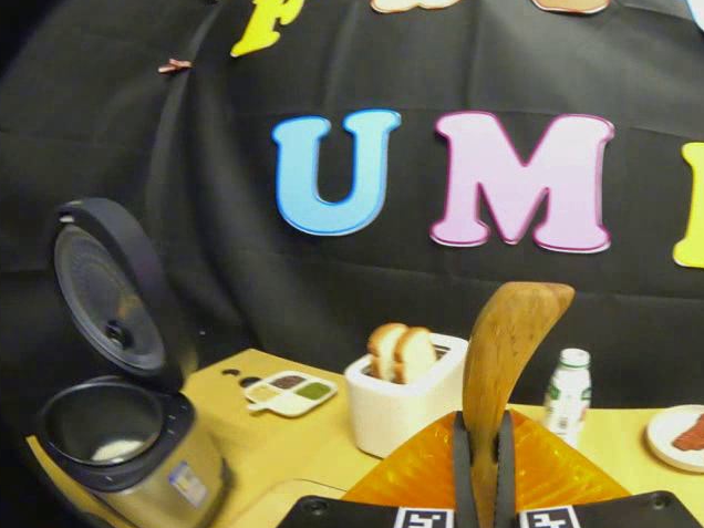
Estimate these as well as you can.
Q1. The spot at column 589, row 234 and the spot at column 353, row 341: which of them is farther from the lens?
A1. the spot at column 353, row 341

Q2. If you stretched a string from the spot at column 639, row 499 straight to the spot at column 364, row 169, how long would it be?
A2. 77cm

Q3. How far off is the spot at column 610, row 372 from the spot at column 589, row 234?
A3. 35cm

